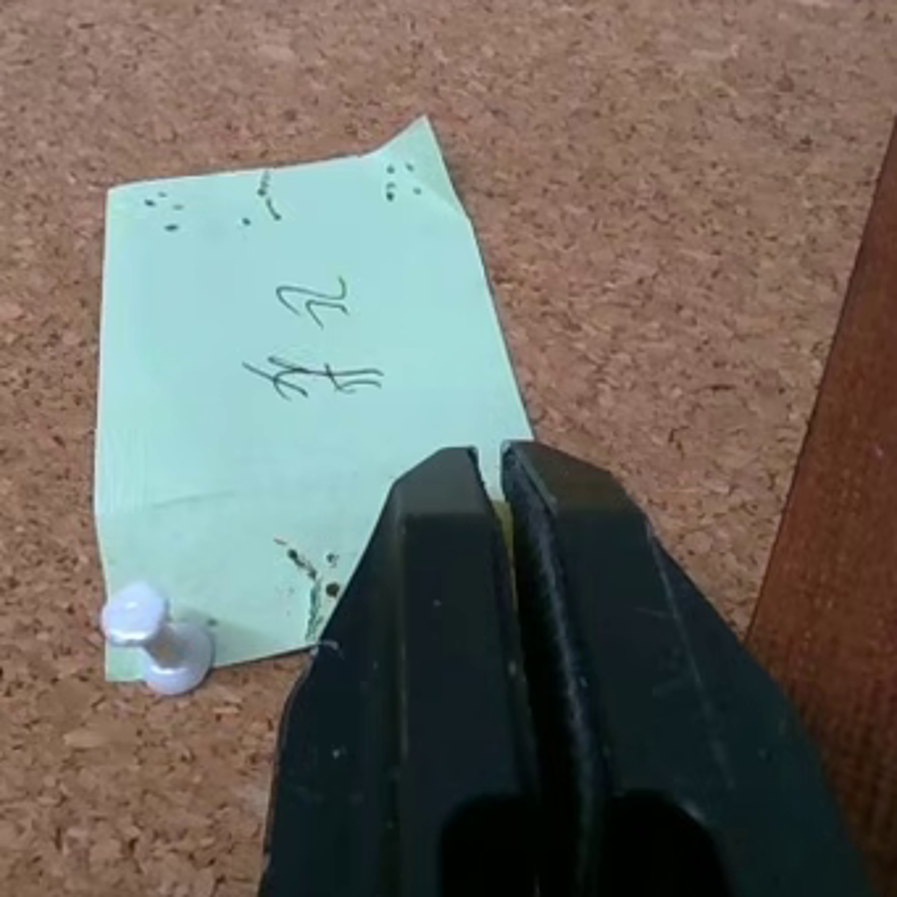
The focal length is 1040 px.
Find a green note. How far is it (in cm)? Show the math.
Location: (303, 340)
Edges: (99, 442), (505, 351)
Span in the image = √((505 - 99)² + (442 - 351)²) = 416 px
Actual span ≈ 5.1 cm
Distance from the camera = focal length × actual span / span in the image = 1040 × 5.1 / 416 = 12.8 cm
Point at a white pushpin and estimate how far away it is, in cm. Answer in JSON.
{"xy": [140, 622], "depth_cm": 9.8}
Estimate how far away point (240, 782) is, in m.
0.10
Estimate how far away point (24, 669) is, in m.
0.11
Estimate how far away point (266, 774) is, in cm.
10.0
